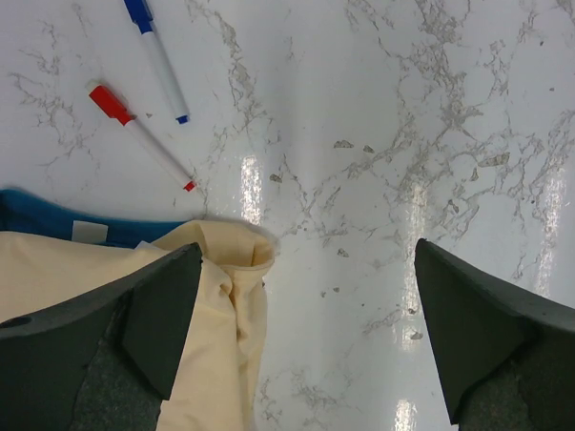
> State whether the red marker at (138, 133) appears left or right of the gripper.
left
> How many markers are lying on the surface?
Two markers
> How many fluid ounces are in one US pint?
16 fluid ounces
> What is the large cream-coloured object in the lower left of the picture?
It is a crumpled cloth.
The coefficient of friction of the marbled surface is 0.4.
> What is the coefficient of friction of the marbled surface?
The marbled surface has a coefficient of friction of 0.4.
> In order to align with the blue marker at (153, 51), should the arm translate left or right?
left
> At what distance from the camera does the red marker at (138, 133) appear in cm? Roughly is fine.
29
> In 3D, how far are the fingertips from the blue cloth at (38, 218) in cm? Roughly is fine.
27
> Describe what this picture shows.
A gripper's two dark fingers are above a white marbled surface with a blue marker, a red marker, a cream cloth and a blue fabric-like item on it.
